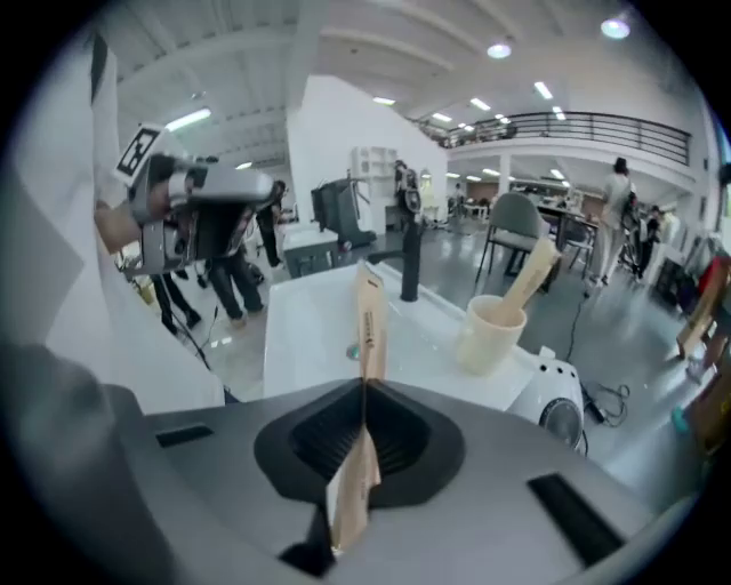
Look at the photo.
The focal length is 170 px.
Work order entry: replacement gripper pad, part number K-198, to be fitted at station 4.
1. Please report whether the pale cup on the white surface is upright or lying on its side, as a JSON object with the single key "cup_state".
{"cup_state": "upright"}
2. Find the distance between the dark faucet seen at (410, 264) and the camera. (Unit: millimetres)
368
3. How far is point (483, 382) from where the picture was taken, in millimetres?
208
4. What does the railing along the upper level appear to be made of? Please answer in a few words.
Dark metal, apparently
5. Tell me the distance between the camera and point (308, 303). (Unit: millimetres)
454
6. Relative to the beige cup seen at (490, 335), how far back does point (459, 238) sit, in millimetres?
2933
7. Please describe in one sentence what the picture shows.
A fisheye view from a gripper shows a slim paper-like packet held above a white surface with a pale cup on it, in a large, bright hall with people, chairs and an upper level with a railing.
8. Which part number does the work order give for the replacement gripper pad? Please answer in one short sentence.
The part number given is K-198.
